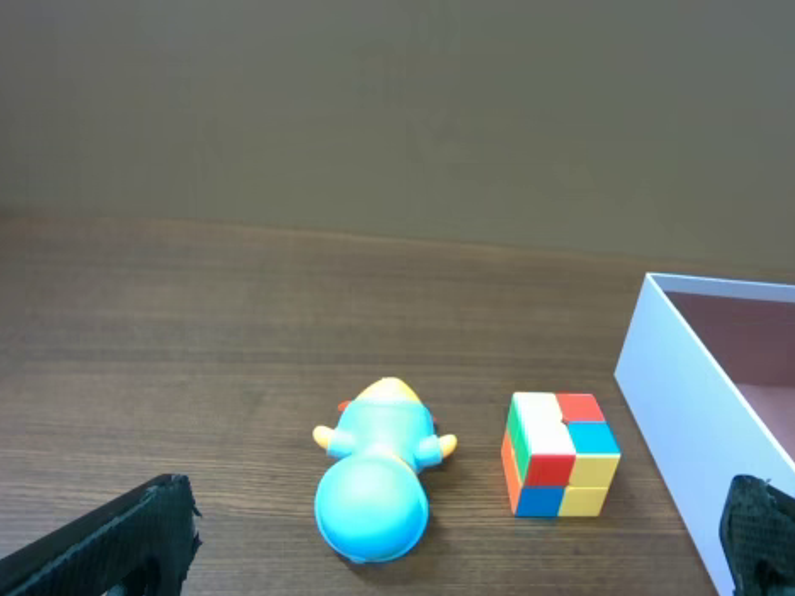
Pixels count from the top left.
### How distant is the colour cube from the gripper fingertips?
19.7 cm

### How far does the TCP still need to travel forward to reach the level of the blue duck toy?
11.1 cm

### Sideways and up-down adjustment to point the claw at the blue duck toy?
left: 4.0 cm, then down: 11.8 cm

